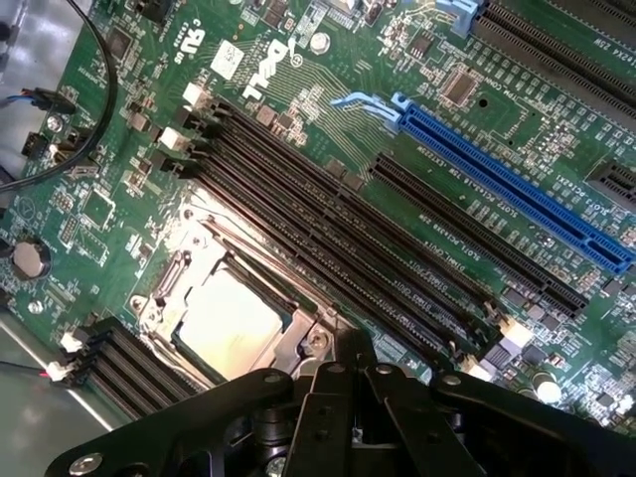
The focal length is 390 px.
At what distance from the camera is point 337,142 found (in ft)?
0.52

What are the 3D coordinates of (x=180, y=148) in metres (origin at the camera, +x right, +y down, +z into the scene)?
(-0.056, -0.039, 0.160)

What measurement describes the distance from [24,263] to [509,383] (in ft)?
0.80

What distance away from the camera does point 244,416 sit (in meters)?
0.09

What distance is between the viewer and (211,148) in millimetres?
170

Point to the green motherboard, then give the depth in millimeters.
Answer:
[120,200], 191 millimeters

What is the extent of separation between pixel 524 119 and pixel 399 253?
65mm

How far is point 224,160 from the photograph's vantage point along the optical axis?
167mm

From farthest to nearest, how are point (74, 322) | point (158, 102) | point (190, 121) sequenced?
point (74, 322) → point (158, 102) → point (190, 121)

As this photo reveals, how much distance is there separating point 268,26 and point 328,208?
0.258 ft

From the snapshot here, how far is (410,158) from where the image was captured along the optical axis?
0.15 meters

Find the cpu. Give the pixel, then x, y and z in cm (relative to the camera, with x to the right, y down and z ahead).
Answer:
(228,322), at (-4.0, 3.5, 17.3)

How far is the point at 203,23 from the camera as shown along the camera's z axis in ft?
0.55

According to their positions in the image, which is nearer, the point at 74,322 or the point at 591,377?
the point at 591,377

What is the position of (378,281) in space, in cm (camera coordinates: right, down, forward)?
(2.4, 1.5, 15.6)

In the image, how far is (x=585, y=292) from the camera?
14.0cm

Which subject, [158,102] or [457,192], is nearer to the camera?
[457,192]

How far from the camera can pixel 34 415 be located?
0.656 ft

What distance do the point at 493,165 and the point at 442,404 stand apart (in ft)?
0.27
